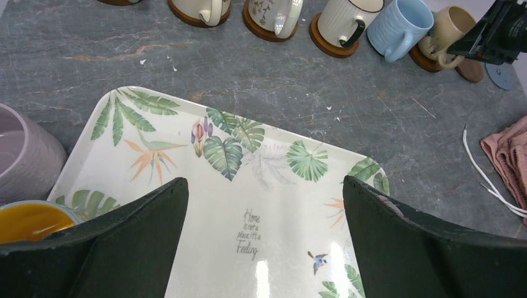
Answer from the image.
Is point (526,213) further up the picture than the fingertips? no
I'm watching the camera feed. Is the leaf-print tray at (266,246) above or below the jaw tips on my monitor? below
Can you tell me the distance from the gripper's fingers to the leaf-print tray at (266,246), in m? 0.233m
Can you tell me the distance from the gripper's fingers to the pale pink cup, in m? 0.248m
